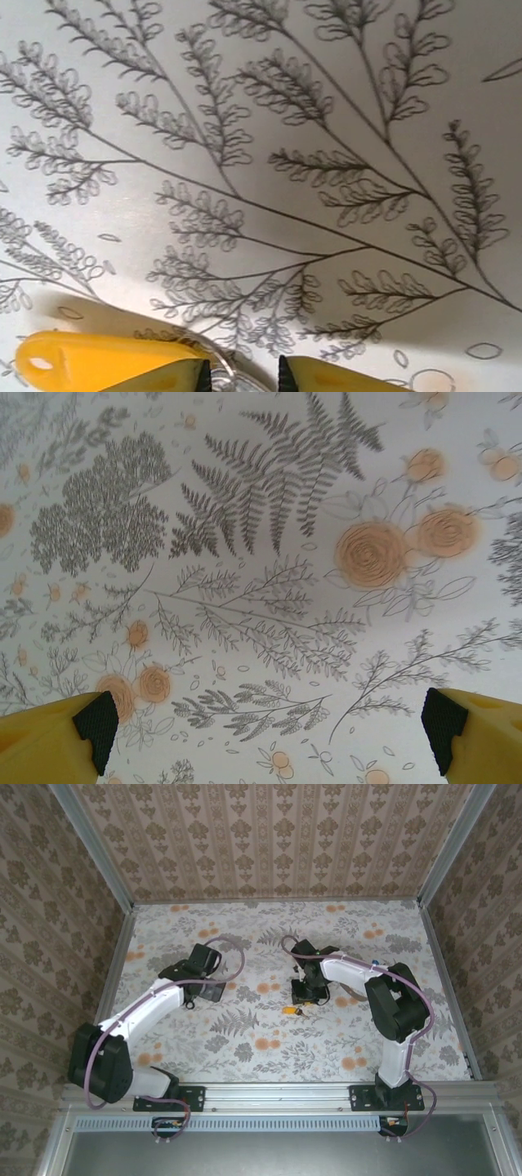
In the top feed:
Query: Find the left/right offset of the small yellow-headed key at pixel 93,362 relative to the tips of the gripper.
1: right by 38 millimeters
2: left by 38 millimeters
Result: 2: left by 38 millimeters
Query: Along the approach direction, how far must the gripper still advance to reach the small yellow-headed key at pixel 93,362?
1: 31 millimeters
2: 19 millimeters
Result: 2: 19 millimeters
